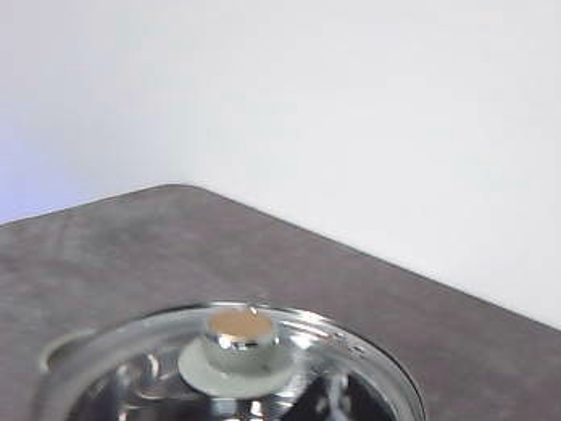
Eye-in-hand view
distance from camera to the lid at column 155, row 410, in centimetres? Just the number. 53.6
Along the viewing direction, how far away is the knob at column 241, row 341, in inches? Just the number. 16.1
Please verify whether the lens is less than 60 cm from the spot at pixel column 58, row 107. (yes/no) No
